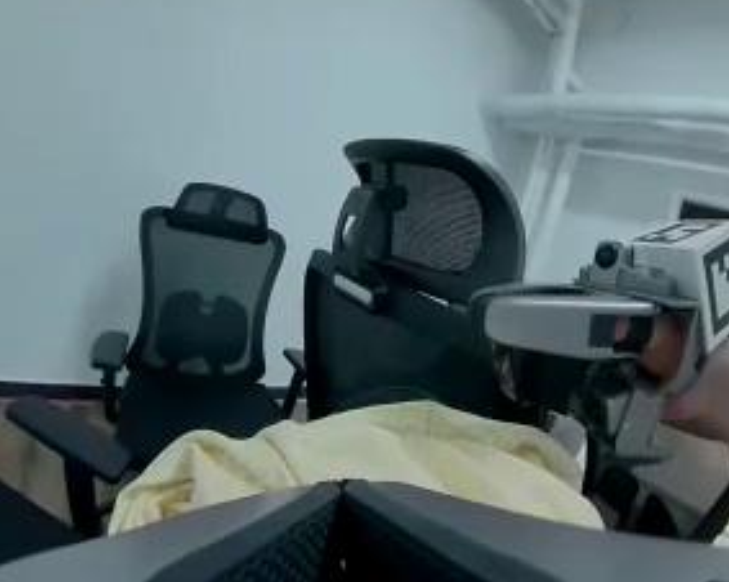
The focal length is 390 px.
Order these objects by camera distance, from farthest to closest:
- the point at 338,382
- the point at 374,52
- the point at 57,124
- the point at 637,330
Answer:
1. the point at 374,52
2. the point at 57,124
3. the point at 338,382
4. the point at 637,330

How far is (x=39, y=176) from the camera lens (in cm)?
111.3

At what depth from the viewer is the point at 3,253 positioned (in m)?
1.105

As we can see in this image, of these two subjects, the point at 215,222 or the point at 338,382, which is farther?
the point at 215,222

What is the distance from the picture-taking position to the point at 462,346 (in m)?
0.427

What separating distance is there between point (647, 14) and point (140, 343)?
3269 millimetres

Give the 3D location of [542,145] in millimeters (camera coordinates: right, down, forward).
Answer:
(1183, -959, 2397)

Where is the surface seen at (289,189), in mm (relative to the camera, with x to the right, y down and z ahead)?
(-347, -481, 1768)

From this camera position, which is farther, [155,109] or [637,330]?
[155,109]

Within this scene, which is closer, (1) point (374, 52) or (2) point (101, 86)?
(2) point (101, 86)

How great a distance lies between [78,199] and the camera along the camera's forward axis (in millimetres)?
1233

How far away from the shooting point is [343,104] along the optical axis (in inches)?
70.72

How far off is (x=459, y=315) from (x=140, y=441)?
32.99 inches

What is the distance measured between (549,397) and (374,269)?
0.293 m

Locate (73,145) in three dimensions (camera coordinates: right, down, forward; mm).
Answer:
(-1061, -545, 1160)

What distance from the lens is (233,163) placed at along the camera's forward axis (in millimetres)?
1571

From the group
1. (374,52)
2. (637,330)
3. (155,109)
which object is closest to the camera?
(637,330)

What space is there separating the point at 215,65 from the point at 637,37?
8.091 ft

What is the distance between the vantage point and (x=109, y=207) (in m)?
1.316

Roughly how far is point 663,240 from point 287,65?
5.738ft

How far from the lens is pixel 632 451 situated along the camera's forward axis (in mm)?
224

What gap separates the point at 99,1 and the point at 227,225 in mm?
1005

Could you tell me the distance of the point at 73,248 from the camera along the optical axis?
1273 millimetres
